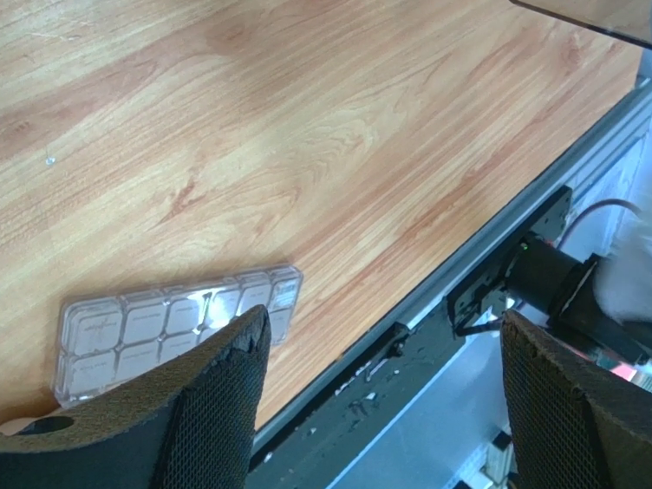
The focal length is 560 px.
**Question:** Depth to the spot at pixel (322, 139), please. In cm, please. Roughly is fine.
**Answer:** 30 centimetres from the camera.

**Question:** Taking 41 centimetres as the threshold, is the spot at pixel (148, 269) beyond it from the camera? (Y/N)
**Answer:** N

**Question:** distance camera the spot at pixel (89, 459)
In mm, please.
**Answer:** Around 63 millimetres.

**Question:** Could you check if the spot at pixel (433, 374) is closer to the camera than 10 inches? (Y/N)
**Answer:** N

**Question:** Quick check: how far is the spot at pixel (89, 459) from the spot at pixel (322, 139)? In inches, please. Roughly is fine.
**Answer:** I'd say 10 inches.

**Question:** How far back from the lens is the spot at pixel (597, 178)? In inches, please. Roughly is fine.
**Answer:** About 25 inches.

